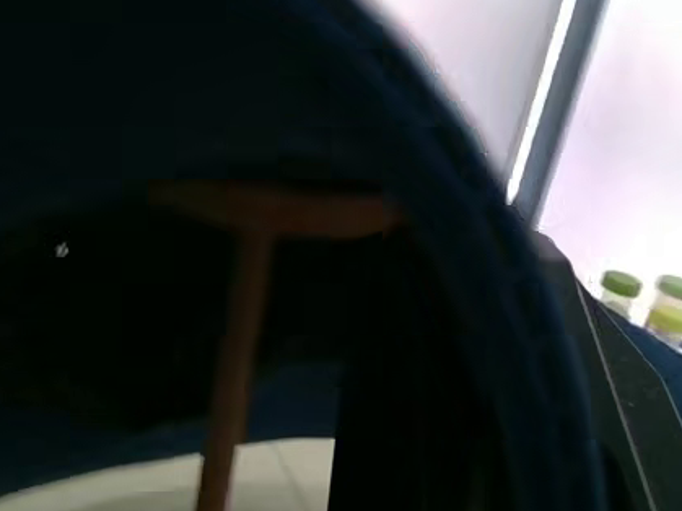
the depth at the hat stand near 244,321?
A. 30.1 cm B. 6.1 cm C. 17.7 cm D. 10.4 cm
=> D
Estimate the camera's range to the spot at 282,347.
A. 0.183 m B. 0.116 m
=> B
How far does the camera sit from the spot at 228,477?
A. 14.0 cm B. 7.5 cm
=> A
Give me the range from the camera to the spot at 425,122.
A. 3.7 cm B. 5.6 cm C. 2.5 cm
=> B
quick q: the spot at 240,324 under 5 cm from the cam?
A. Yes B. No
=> B
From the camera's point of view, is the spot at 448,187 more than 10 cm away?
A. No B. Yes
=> A
